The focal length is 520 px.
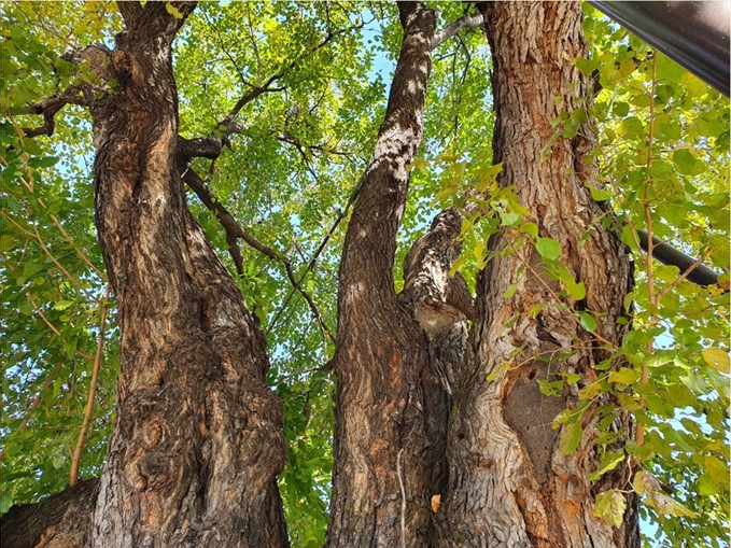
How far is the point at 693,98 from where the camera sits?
151 centimetres

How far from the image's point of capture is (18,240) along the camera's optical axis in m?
2.59

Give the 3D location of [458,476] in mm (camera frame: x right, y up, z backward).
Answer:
(335, -732, -1890)

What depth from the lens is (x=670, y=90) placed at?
149 cm

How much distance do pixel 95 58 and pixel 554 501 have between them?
3254 mm

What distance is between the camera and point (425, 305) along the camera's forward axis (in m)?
2.79

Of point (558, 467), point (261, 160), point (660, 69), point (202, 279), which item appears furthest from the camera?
point (261, 160)

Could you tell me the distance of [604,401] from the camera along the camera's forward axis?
1.79 meters

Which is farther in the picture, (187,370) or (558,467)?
(187,370)

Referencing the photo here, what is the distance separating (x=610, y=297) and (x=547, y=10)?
4.29 ft

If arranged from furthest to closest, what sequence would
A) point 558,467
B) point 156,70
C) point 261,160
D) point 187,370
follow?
point 261,160, point 156,70, point 187,370, point 558,467

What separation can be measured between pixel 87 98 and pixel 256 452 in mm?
2266

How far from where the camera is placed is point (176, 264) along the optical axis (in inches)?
99.4

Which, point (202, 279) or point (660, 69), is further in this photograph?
point (202, 279)

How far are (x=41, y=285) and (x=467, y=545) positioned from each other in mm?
2284

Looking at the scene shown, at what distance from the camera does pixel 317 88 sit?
640 centimetres

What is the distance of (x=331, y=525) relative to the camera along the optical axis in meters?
2.02

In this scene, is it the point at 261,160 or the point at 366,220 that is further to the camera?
the point at 261,160

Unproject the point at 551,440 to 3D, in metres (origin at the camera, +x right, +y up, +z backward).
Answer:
(0.65, -0.58, -1.81)

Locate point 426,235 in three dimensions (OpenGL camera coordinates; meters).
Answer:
(0.40, 0.25, -3.42)

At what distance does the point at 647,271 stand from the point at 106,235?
2347 mm

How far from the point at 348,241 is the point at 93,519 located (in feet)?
5.63

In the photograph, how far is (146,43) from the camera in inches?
132
